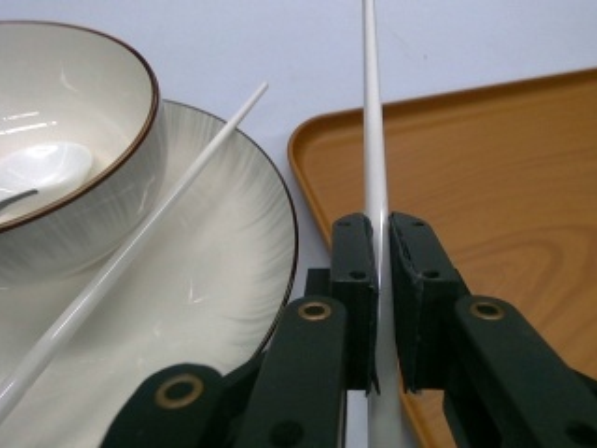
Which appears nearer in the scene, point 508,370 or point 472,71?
point 508,370

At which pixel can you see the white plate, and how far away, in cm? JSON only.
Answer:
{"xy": [221, 243], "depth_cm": 19.5}

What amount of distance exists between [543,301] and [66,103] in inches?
9.46

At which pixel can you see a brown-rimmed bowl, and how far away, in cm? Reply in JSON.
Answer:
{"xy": [53, 94], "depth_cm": 18.8}

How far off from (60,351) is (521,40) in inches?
15.75

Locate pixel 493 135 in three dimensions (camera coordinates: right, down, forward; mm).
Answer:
(130, -59, 257)

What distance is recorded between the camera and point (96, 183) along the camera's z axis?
128mm

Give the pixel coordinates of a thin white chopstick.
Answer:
(374, 140)

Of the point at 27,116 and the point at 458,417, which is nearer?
the point at 458,417

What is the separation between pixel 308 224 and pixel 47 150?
12.4cm

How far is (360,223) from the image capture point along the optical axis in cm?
9.8

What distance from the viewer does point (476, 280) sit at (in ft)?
0.627

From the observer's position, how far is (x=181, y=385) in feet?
0.197

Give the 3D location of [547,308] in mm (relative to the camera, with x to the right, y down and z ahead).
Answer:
(120, 41, 183)

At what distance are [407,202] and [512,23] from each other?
26.3cm

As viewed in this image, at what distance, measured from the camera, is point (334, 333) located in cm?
6.4

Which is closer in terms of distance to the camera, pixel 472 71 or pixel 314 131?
pixel 314 131

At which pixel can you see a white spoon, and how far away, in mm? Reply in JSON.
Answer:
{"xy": [25, 178], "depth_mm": 185}

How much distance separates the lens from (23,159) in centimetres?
18.9

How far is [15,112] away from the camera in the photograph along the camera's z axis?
187mm

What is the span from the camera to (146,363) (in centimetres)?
16.2
